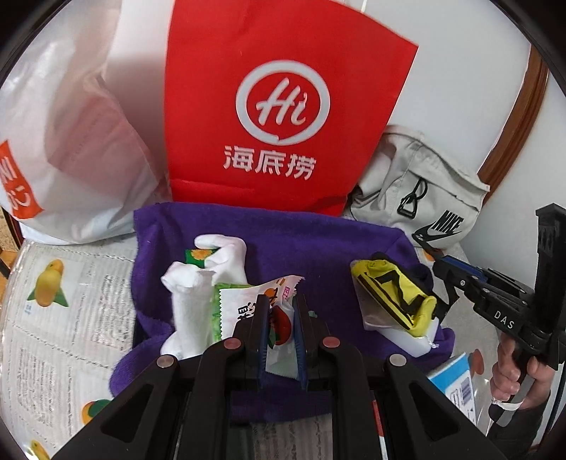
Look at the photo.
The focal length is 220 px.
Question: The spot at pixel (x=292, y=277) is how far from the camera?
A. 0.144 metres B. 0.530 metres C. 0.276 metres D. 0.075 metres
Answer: A

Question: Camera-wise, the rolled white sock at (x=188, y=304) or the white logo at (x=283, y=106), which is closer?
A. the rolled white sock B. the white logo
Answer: A

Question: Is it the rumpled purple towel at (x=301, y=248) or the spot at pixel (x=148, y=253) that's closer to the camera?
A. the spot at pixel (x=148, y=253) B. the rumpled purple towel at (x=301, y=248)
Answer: A

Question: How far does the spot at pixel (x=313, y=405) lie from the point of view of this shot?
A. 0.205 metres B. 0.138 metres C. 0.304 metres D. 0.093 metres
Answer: B

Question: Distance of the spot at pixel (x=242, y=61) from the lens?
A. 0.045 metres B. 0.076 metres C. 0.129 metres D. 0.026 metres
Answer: C

